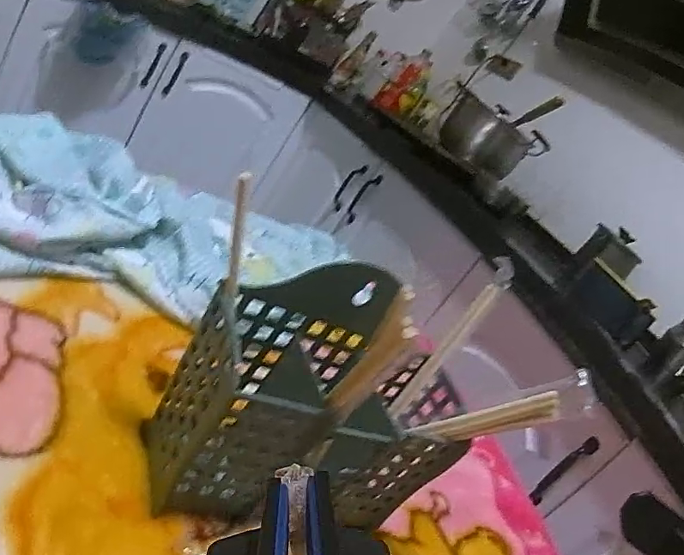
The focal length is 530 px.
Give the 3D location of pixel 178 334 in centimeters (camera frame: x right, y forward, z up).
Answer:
(-13.3, 41.8, -4.5)

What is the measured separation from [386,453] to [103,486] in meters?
0.168

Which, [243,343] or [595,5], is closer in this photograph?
[243,343]

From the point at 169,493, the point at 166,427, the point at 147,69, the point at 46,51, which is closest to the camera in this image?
the point at 169,493

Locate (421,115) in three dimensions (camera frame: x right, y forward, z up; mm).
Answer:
(278, 1752, 562)

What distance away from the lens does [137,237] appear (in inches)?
18.21

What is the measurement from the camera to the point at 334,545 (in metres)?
0.086

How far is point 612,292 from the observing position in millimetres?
771

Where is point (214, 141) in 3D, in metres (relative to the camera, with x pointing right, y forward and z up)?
(-0.341, 1.412, 0.387)

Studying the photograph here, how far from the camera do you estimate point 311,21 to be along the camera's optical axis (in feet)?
5.708

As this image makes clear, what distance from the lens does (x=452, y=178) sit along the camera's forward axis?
3.549 ft

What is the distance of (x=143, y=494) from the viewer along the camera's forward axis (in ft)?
0.889

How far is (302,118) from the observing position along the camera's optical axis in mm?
1466

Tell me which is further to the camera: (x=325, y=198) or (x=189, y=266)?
(x=325, y=198)

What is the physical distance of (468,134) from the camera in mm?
1277

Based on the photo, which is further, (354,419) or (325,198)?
(325,198)

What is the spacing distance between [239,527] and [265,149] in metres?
1.308

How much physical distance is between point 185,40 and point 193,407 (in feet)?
4.008

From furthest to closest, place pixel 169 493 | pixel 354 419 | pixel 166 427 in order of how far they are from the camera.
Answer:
pixel 354 419 > pixel 166 427 > pixel 169 493

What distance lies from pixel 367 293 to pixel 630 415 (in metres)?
0.441

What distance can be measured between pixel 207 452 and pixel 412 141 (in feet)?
3.355

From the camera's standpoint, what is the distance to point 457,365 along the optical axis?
0.814 meters

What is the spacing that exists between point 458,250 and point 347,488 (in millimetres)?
631
